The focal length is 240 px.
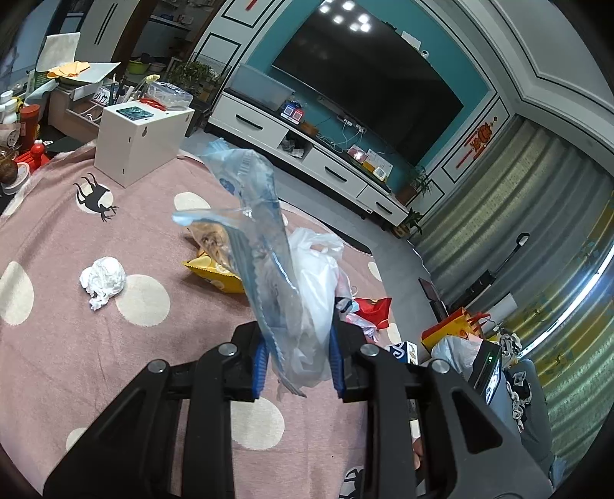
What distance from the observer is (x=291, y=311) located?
0.307 ft

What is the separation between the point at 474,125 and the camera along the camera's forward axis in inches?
69.87

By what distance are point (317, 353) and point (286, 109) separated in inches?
73.93

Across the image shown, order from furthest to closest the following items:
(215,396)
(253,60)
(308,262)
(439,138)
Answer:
(439,138), (253,60), (308,262), (215,396)

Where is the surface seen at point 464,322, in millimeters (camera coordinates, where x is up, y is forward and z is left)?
(-464, 1143, -1031)

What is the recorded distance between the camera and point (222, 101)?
145.2cm

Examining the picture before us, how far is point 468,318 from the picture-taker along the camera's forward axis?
3.961ft

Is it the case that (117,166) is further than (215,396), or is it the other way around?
(117,166)

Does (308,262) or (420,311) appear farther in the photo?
(420,311)

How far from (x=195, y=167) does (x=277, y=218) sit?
17.98 inches

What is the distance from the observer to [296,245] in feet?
0.372

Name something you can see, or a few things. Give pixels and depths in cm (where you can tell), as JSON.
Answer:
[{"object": "clear blue plastic wrapper", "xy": [261, 230]}, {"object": "pink spotted tablecloth", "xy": [77, 345]}, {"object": "white box", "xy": [141, 141], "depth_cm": 28.0}, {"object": "white plastic bag", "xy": [315, 291], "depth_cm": 9.9}, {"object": "crumpled white tissue", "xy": [102, 280], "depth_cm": 18.5}]

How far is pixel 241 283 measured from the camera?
285 mm

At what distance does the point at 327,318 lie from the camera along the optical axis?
0.098 metres

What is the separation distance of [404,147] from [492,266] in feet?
4.753

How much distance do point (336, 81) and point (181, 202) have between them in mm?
1873

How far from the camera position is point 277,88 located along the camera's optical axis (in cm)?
149.9

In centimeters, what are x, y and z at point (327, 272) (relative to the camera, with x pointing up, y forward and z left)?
(-1.1, 10.6, -1.3)
